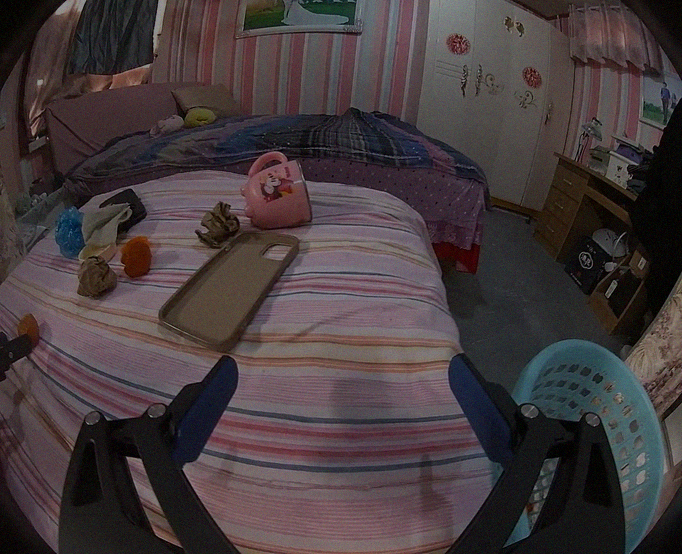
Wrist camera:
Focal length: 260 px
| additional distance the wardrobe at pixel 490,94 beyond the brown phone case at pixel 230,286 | 51.6 inches. |
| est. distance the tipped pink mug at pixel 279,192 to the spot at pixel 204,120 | 73.2 inches. |
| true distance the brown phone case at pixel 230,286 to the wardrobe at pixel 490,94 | 96.2 inches. |
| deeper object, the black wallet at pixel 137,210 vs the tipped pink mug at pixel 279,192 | The black wallet. |
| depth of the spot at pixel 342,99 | 86.7 inches. |
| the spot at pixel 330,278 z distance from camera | 8.9 inches. |
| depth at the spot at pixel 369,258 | 10.0 inches. |
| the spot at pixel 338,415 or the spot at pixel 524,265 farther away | The spot at pixel 524,265. |
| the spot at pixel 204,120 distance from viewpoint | 57.9 inches. |
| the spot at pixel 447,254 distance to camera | 36.1 inches. |
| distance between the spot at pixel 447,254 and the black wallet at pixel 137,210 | 36.8 inches. |
